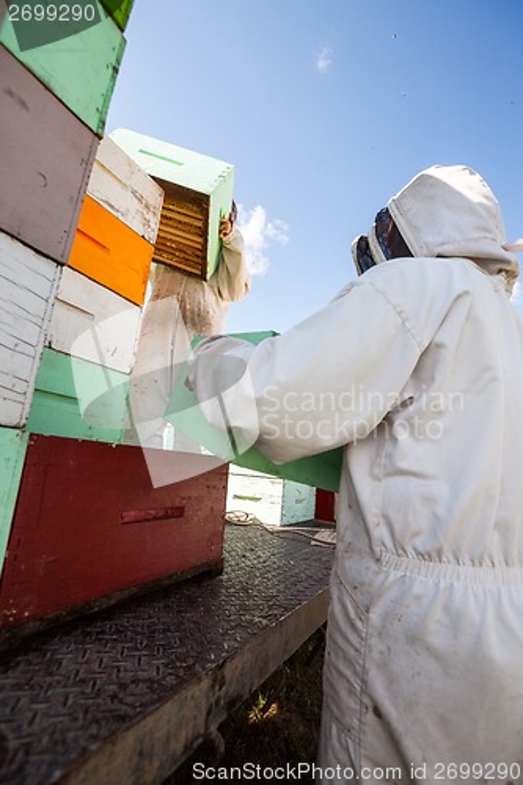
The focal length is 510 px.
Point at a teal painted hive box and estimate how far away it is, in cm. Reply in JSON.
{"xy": [244, 451], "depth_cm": 107.2}
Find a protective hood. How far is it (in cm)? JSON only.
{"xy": [451, 220], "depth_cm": 113.3}
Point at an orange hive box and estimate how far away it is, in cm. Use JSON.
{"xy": [110, 253], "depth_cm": 164.3}
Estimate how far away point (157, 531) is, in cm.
127.3
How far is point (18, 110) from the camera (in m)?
0.932
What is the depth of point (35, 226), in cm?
95.9
